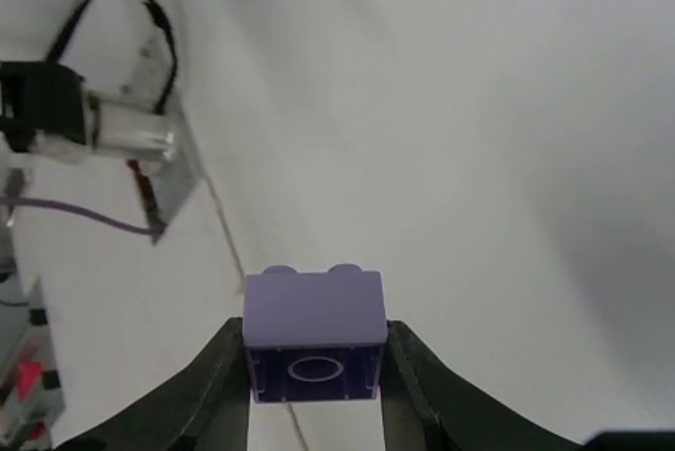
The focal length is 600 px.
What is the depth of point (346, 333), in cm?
13.3
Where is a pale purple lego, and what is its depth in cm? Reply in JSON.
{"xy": [314, 327], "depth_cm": 13.4}
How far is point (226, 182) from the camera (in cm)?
56.2
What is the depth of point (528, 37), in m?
0.331
